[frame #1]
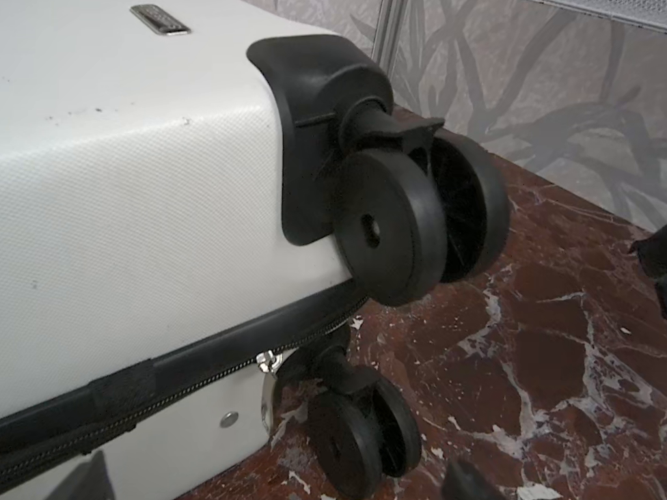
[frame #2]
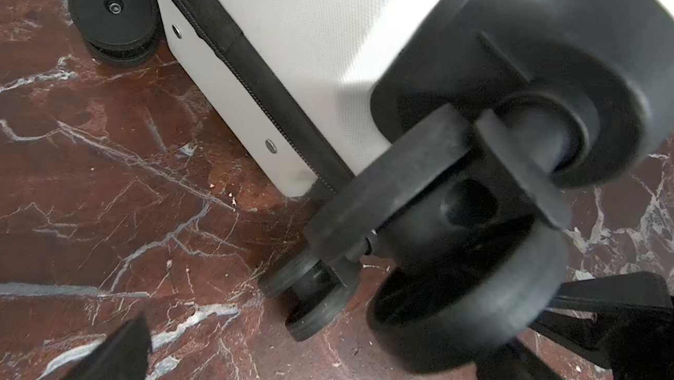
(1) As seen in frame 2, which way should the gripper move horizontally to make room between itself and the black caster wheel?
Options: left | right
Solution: right
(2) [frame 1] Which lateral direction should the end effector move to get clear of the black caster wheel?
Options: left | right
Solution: left
